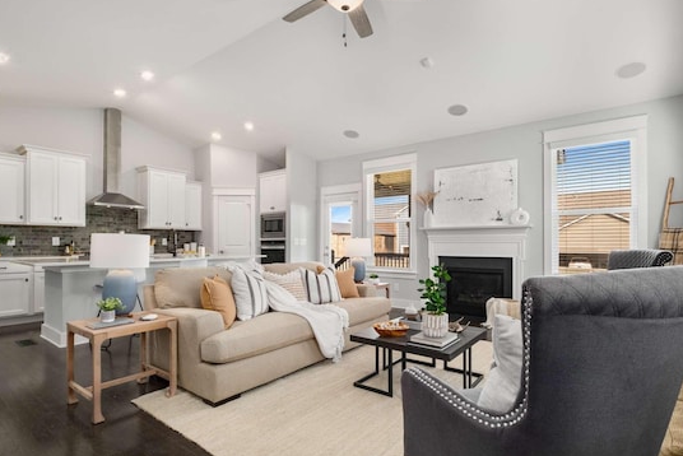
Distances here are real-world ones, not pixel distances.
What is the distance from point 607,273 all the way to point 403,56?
385 centimetres

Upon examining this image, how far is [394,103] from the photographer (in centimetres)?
507

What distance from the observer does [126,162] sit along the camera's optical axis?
6.94 m

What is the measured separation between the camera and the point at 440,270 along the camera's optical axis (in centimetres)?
268

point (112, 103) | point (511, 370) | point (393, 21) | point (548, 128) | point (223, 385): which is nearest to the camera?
point (511, 370)

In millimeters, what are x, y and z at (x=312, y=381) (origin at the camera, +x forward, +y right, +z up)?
(2922, -217, -1190)

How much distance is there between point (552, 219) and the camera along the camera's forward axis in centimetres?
470

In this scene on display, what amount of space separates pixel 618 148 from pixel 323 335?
4054 millimetres

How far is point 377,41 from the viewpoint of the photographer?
4.07 m

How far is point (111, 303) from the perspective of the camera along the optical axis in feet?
8.51

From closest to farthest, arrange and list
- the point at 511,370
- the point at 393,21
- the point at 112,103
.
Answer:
the point at 511,370 → the point at 393,21 → the point at 112,103

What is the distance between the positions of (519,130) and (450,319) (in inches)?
107

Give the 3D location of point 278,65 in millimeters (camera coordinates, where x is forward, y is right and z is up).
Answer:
(4776, -777, 2024)

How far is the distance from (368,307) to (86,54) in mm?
4089

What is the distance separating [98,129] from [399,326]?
6.26 m

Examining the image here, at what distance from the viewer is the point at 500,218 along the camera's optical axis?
199 inches

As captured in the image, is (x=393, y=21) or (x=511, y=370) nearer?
(x=511, y=370)

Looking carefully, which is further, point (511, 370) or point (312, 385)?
point (312, 385)

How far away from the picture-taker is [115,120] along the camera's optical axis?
6497 mm

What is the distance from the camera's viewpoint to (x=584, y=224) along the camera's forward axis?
14.9 ft

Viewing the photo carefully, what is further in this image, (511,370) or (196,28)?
(196,28)

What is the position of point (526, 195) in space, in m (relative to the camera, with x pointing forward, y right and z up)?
(4.88, 2.45, 0.43)

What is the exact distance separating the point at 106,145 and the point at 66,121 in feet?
2.01
